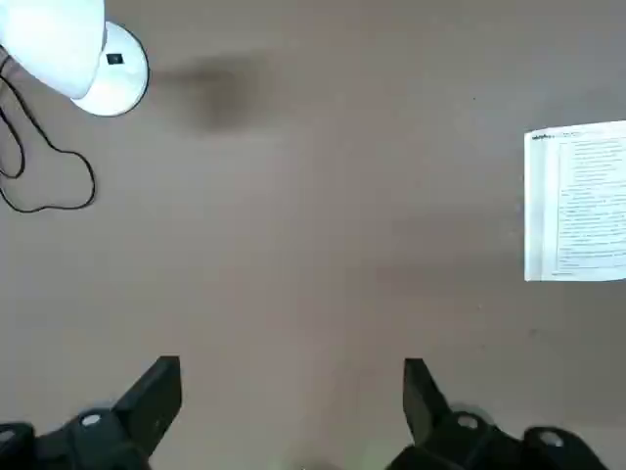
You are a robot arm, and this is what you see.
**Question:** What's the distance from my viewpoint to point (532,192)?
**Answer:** approximately 60cm

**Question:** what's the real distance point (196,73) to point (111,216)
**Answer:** approximately 27cm

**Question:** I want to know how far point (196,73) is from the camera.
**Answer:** approximately 59cm

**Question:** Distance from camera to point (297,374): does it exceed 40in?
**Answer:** no

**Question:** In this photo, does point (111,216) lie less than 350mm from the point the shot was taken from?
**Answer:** no

